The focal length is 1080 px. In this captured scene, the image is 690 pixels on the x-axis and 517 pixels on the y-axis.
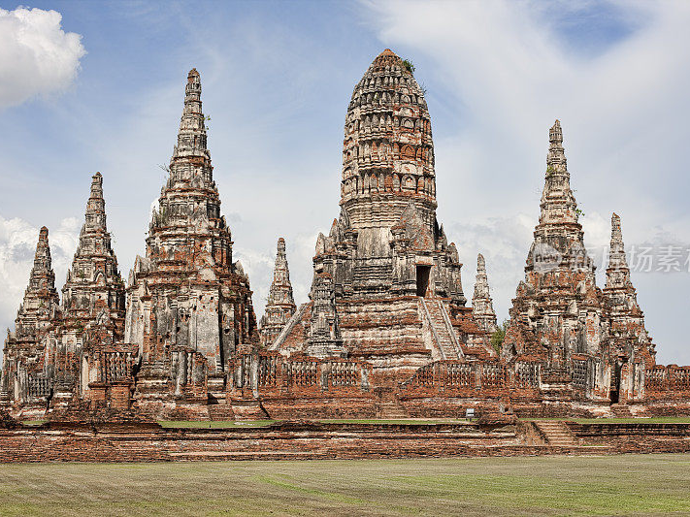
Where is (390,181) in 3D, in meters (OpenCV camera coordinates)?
(2.32, -3.90, 55.07)

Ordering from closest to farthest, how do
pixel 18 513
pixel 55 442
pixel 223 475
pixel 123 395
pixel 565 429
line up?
pixel 18 513
pixel 223 475
pixel 55 442
pixel 565 429
pixel 123 395

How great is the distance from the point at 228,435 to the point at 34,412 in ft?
88.0

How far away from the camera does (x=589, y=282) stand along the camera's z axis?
5169 centimetres

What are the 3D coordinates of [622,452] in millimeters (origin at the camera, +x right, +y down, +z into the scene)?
(7813, 5464, 30379)

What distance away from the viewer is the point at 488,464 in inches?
1006

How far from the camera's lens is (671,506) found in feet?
53.6

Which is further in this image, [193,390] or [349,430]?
[193,390]

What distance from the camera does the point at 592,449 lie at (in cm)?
3014

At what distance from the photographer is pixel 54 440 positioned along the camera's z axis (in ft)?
88.3

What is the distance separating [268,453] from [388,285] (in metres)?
25.2

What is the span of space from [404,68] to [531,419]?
28683mm

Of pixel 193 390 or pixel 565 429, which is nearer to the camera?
pixel 565 429

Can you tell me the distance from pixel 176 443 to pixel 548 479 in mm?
10561

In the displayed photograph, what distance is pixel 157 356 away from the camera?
153 feet

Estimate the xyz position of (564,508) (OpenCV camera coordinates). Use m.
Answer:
(3.28, 3.75, 16.16)

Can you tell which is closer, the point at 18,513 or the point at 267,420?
the point at 18,513

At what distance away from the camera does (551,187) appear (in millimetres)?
53457

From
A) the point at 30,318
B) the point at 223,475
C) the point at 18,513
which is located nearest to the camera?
the point at 18,513

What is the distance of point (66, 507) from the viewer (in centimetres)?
1626

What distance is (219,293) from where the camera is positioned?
47.0 m

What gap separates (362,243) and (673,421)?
2046 cm

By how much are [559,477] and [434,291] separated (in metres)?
31.4
